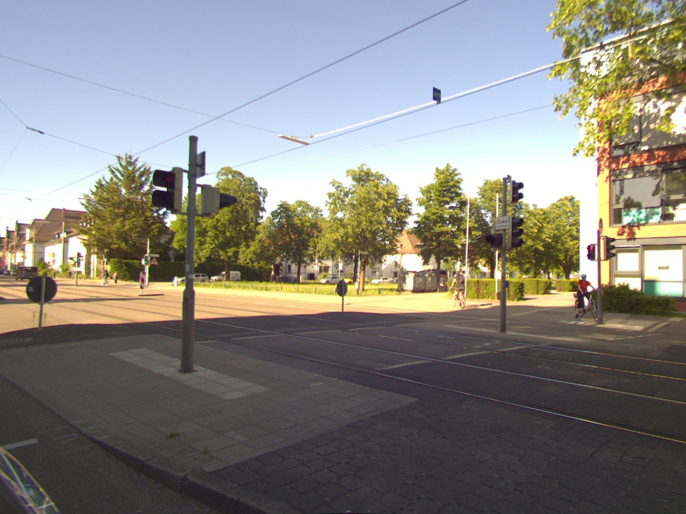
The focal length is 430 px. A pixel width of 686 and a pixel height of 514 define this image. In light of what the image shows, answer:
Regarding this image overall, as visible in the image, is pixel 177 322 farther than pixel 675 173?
No

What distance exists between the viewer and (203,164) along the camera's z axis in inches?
238

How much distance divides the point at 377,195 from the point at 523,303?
1468 cm

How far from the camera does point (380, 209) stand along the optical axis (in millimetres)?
29207

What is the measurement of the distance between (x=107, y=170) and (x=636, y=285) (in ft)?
205

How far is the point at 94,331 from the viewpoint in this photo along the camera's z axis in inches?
379

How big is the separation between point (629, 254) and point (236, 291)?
28.3 metres

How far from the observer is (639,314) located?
55.9 feet

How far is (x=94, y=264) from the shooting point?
208ft

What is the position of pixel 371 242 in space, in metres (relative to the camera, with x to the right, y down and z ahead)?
(2.00, -1.01, 30.31)

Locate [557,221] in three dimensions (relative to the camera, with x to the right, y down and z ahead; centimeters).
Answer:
(2541, -415, 5021)

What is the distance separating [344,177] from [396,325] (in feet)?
65.9

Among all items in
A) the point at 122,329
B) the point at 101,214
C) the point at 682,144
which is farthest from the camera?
the point at 101,214

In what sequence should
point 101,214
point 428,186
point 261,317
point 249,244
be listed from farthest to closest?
point 101,214
point 249,244
point 428,186
point 261,317

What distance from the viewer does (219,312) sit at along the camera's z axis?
15.6 meters

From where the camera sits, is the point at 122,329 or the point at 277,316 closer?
the point at 122,329

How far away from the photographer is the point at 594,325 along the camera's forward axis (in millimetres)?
14767

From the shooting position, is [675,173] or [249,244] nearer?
[675,173]

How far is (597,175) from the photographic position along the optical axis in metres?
21.6

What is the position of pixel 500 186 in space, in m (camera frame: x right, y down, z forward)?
(15.07, -6.49, 40.54)

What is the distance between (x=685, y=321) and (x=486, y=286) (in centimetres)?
1149

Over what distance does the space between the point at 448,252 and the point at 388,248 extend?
9.33m

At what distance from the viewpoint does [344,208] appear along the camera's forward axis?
98.9 ft
